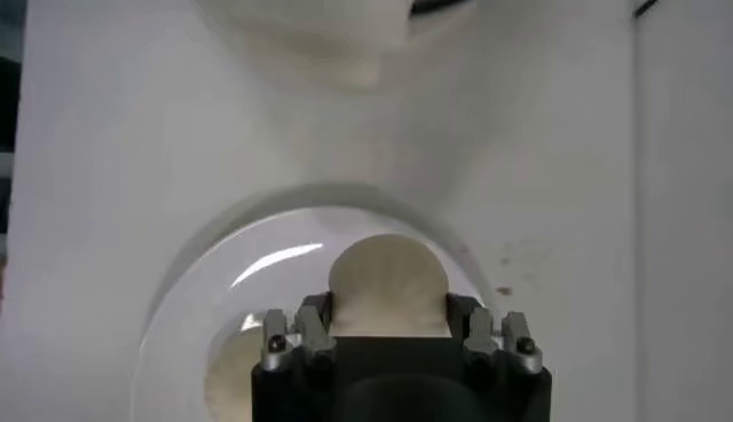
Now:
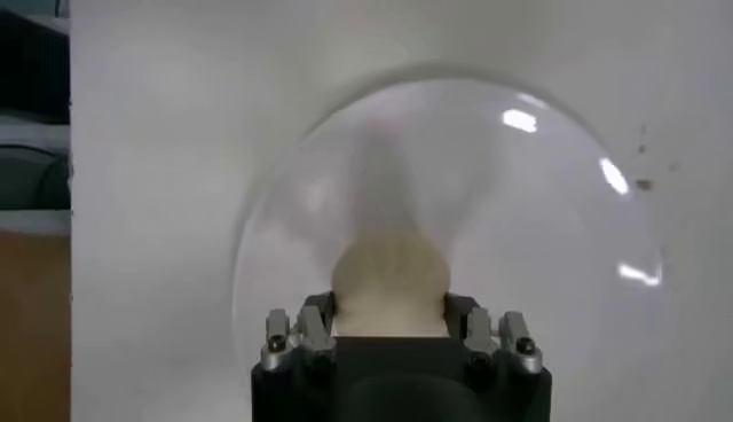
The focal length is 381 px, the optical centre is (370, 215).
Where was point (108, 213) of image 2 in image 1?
[33, 299]
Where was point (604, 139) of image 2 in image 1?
[473, 252]
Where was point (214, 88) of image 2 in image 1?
[138, 195]
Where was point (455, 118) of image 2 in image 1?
[339, 235]
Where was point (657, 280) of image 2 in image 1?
hidden
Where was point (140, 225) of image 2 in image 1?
[61, 309]
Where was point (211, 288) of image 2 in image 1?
[120, 366]
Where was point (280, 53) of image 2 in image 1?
[197, 168]
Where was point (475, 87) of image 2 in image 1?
[356, 212]
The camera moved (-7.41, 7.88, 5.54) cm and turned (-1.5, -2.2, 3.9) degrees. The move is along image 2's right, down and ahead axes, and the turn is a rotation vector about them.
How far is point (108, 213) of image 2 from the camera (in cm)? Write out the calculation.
Same point in image 1: (33, 299)
Lens distortion: small
Corrected for the turn = (33, 299) rotated by (1.5, 2.2, -3.9) degrees = (66, 307)
Parallax in y = 307 - 213 = 94 px
Pixels from centre = 307 - 215 = 92 px
Depth = (focal length * move down - pixels from centre * move ahead) / parallax = (381 * 7.88 - 92 * 5.54) / 94 = (3002.28 - 509.68) / 94 = 2492.6 / 94 = 26.5 cm
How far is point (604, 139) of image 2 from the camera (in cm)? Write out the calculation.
Same point in image 1: (473, 252)
Lens distortion: small
Corrected for the turn = (473, 252) rotated by (1.5, 2.2, -3.9) degrees = (491, 235)
Parallax in x = 491 - 604 = -113 px
Pixels from centre = 491 - 370 = 121 px
Depth = (focal length * move right - pixels from centre * move ahead) / parallax = (381 * (-7.41) - 121 * 5.54) / (-113) = (-2823.21 - 670.34) / (-113) = -3493.55 / (-113) = 30.9 cm
